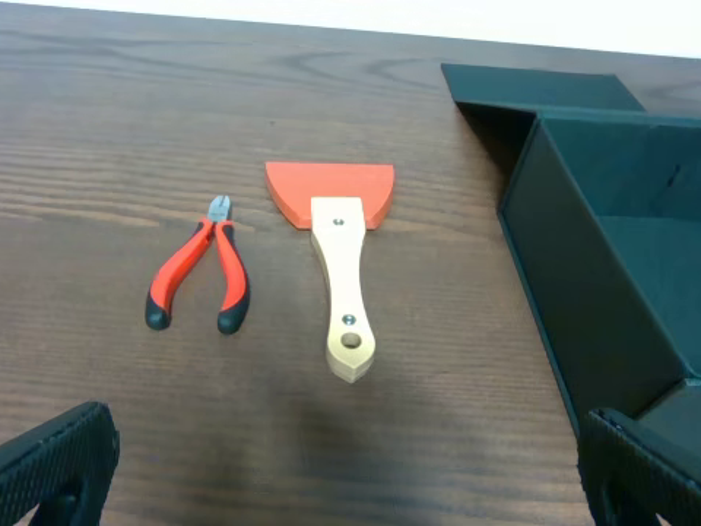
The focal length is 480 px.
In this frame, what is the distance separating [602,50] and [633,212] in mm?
339

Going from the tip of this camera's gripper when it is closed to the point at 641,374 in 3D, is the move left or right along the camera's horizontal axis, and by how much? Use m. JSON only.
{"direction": "right", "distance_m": 0.119}

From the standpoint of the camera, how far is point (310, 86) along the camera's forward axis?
0.450 meters

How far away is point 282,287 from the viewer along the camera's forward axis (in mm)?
283

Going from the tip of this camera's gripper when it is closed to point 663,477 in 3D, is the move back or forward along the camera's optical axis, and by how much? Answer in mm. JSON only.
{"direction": "back", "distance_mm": 24}

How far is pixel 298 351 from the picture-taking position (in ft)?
0.834

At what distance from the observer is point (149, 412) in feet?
0.736

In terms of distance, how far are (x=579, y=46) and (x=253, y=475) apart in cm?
60.5

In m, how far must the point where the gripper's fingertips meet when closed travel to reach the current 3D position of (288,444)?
0.138

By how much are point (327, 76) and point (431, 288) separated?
0.276 meters

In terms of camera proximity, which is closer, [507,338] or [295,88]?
[507,338]

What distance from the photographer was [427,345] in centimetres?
26.5

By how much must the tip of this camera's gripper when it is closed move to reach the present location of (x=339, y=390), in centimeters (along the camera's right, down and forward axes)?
(-0.5, 3.1, 14.6)

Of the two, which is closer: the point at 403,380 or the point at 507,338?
the point at 403,380

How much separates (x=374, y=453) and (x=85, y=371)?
0.149 m

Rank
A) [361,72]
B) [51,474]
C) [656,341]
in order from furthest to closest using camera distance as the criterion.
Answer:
[361,72]
[656,341]
[51,474]

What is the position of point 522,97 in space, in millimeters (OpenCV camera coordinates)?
(171, -166, 472)

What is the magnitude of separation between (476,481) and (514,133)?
0.313 meters

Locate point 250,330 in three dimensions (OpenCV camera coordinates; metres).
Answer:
(-0.055, 0.037, 0.260)

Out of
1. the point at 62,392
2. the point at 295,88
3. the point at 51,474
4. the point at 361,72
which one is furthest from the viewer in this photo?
the point at 361,72

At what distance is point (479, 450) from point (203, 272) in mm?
182

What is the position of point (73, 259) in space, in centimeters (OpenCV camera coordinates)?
(-16.6, -0.2, 28.3)

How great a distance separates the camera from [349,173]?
1.124 ft

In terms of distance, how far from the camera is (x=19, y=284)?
0.268m

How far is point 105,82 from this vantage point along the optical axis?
0.426 m

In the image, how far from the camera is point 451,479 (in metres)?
0.216

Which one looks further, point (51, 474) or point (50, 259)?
point (50, 259)
